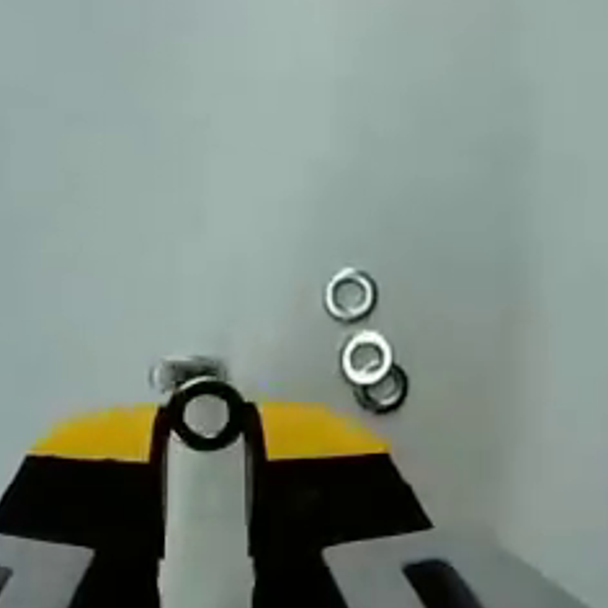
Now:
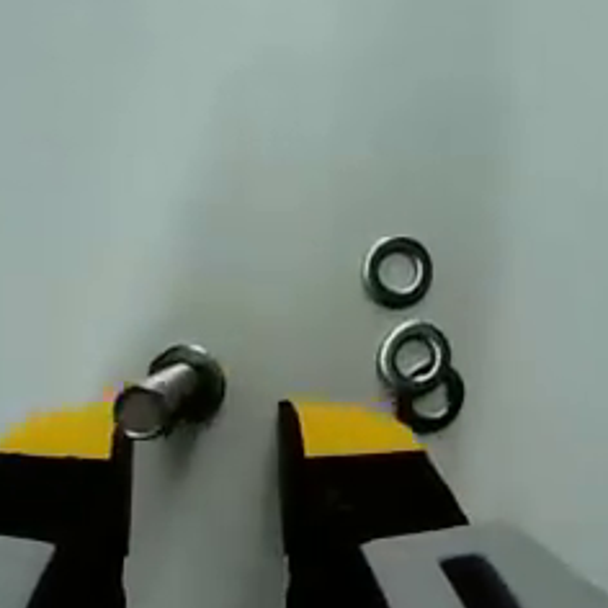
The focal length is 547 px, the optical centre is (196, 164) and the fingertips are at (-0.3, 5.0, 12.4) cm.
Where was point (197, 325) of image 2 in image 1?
[204, 346]
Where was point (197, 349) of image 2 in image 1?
[205, 363]
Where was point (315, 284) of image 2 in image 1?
[290, 309]
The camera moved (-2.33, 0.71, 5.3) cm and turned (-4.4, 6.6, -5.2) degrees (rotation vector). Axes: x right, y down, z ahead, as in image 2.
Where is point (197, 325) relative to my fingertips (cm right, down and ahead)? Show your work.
In image 1: (204, 346)
Lens distortion: small
With the camera's turn undone = (204, 346) rotated by (4.4, -6.6, 5.2) degrees = (127, 299)
Shift in x = 127 − 197 = -70 px
Pixels from centre = 127 − 196 = -69 px
Depth = (focal length × move right − pixels from centre × move ahead) ÷ shift = (547 × (-2.33) − (-69) × 5.3) ÷ (-70) = (-1274.51 − (-365.7)) ÷ (-70) = -908.81 ÷ (-70) = 13.0 cm
Right of the camera = (x − centre x) × depth ÷ focal length = (197 − 196) × 13.0 ÷ 547 = 0.0 cm
Down from the camera = (y − centre y) × depth ÷ focal length = (325 − 164) × 13.0 ÷ 547 = 3.8 cm
Offset = (right, down, depth) − fingertips = (0.0, 3.8, 13.0) − (-0.3, 5.0, 12.4) = (0.3, -1.2, 0.6) cm
Would closing now pinch that exact spot? maybe
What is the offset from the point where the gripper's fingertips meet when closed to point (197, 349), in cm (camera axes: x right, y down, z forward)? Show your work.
In image 1: (205, 363)
Lens distortion: small
With the camera's turn undone = (205, 363) rotated by (4.4, -6.6, 5.2) degrees = (126, 315)
Shift in x = 126 − 197 = -71 px
Pixels from centre = 126 − 196 = -70 px
Depth = (focal length × move right − pixels from centre × move ahead) ÷ shift = (547 × (-2.33) − (-70) × 5.3) ÷ (-71) = (-1274.51 − (-371)) ÷ (-71) = -903.51 ÷ (-71) = 12.7 cm
Right of the camera ≈ 0.0 cm
Down from the camera ≈ 4.5 cm
Offset = (right, down, depth) − fingertips = (0.0, 4.5, 12.7) − (-0.3, 5.0, 12.4) = (0.3, -0.5, 0.3) cm
Would closing now pinch that exact spot? yes
